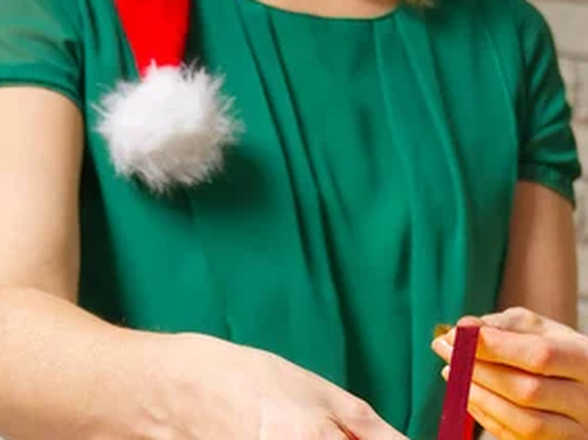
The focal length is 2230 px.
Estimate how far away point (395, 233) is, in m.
1.592
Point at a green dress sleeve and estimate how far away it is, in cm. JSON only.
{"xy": [545, 108], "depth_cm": 176.5}
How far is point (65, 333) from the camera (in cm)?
125.7
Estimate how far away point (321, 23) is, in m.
1.631
